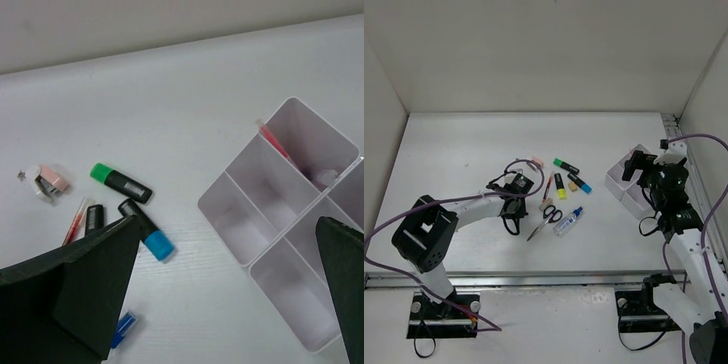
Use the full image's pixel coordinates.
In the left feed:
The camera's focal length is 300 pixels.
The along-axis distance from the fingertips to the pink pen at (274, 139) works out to 15 centimeters.
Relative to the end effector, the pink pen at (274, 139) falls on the right.
